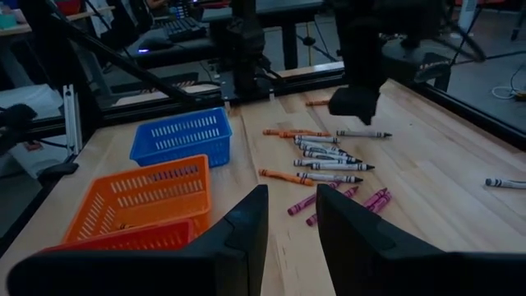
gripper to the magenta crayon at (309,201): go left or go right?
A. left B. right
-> B. right
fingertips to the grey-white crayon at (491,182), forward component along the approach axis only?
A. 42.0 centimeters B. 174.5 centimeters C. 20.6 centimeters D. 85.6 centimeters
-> C. 20.6 centimeters
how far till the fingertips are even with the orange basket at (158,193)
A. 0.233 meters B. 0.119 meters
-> A. 0.233 meters
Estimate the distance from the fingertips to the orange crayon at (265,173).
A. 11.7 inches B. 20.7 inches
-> A. 11.7 inches
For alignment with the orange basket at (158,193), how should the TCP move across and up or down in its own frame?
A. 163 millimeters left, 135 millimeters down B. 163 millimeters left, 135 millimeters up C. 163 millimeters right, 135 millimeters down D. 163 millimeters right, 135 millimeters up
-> A. 163 millimeters left, 135 millimeters down
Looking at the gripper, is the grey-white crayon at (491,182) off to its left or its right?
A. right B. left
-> A. right
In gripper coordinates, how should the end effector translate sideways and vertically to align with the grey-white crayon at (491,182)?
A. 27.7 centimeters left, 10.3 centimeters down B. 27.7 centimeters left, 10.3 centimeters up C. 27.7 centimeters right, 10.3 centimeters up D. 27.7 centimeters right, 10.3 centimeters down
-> D. 27.7 centimeters right, 10.3 centimeters down
